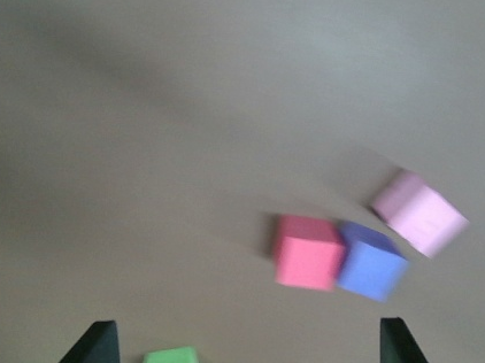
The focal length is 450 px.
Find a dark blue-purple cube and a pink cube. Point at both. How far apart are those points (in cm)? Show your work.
Dark blue-purple cube: at (372, 269), depth ≈ 50.6 cm
Pink cube: at (308, 246), depth ≈ 48.6 cm
Offset in the image plane ≈ 8.1 cm
Depth offset = 50.6 - 48.6 = 2.0 cm
Total distance = sqrt(offset in the image plane^2 + depth offset^2) = sqrt(8.1^2 + 2.0^2) = 8.3 cm
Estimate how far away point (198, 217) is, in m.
0.523
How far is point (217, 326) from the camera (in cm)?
57.7
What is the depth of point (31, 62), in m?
0.446
